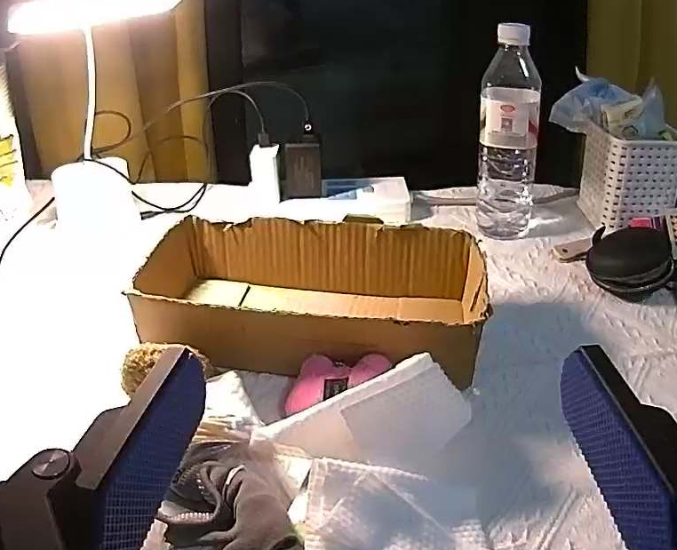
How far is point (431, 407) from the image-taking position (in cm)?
31.7

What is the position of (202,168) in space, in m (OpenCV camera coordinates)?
(-0.215, -0.162, 0.829)

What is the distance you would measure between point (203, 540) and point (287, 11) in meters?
0.894

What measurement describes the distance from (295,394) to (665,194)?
1.500ft

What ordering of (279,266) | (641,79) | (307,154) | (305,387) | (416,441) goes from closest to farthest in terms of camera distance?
(416,441) < (305,387) < (279,266) < (307,154) < (641,79)

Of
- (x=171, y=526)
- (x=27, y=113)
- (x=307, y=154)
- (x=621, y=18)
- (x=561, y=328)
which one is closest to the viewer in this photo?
(x=171, y=526)

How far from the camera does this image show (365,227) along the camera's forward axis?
1.530ft

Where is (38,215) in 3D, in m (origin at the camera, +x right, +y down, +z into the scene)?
(-0.385, -0.064, 0.624)

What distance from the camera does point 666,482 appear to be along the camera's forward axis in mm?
72

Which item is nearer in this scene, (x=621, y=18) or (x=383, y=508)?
(x=383, y=508)

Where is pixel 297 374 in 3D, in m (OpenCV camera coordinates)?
(-0.031, 0.074, 0.405)

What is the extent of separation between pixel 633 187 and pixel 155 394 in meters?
0.565

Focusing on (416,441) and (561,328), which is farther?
(561,328)

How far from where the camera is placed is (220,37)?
0.895m

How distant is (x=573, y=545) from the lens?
0.268 meters

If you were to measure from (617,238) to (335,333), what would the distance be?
295 millimetres

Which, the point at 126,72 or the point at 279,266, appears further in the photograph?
the point at 126,72

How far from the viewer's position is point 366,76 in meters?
1.017

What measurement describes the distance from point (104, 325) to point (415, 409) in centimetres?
29.2

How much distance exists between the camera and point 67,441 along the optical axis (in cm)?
34.7

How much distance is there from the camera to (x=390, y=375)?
0.317 metres

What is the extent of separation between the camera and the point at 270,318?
0.368m

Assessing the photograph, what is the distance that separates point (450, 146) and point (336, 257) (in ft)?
2.456
